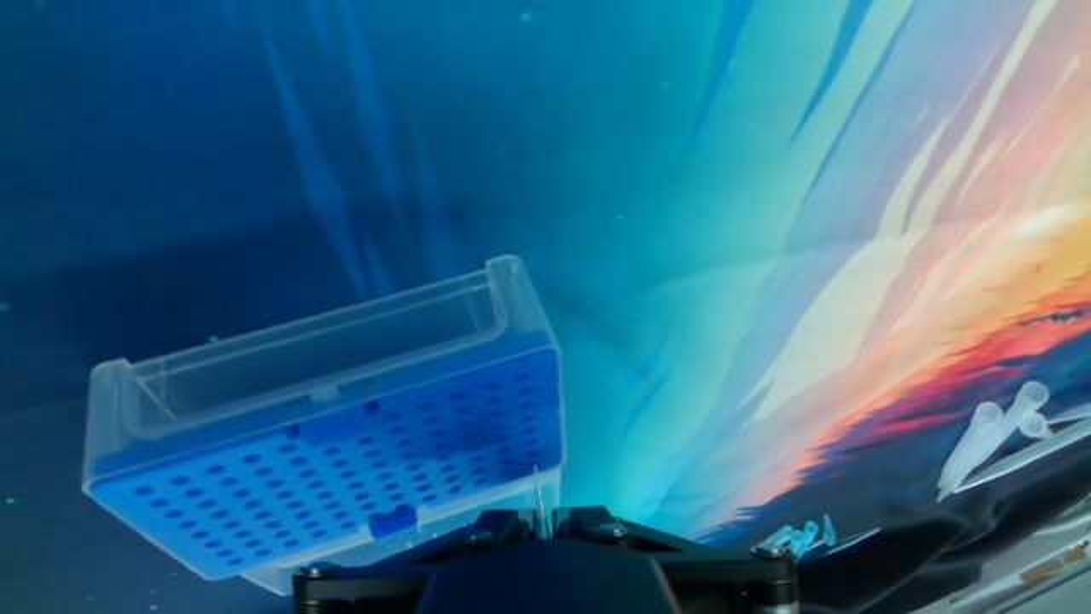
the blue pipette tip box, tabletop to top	3.8 centimetres
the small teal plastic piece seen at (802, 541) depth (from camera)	62.0 centimetres
